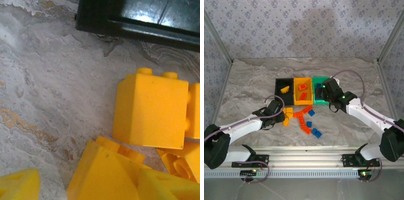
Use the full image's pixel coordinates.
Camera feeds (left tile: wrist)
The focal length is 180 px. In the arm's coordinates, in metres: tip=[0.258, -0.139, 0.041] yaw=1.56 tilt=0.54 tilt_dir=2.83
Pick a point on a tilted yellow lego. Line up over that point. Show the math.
Tilted yellow lego: at (101, 189)
Spot straight below the gripper: (88, 178)
Offset right in the picture ≈ 0.007 m
Offset up in the picture ≈ -0.005 m
Picture right, in the arm's axes = (cos(yaw), sin(yaw)) = (cos(1.56), sin(1.56)) = (0.011, 1.000)
Picture up, in the arm's axes = (-sin(yaw), cos(yaw)) = (-1.000, 0.011)
Move = offset right * picture right + offset up * picture up = 0.007 * (0.011, 1.000) + (-0.005) * (-1.000, 0.011) = (0.005, 0.007) m
Goal = tip + move = (0.258, -0.139) + (0.005, 0.007) = (0.263, -0.132) m
Length of the move = sqrt(0.005^2 + 0.007^2) = 0.009 m
Already lined up (within 0.02 m)? 0.009 < 0.02, so yes
